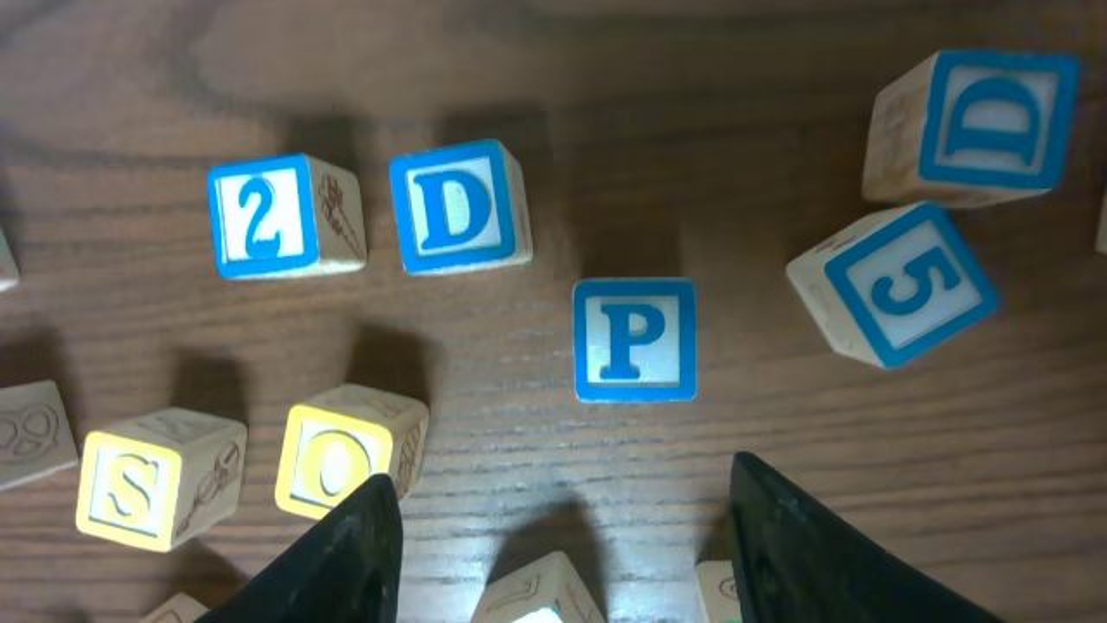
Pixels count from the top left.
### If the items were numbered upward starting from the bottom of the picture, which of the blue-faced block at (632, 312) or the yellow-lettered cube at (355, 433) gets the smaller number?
the yellow-lettered cube

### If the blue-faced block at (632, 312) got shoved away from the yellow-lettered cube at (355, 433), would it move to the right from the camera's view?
yes

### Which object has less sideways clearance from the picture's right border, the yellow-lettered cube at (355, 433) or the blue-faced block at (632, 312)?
the blue-faced block

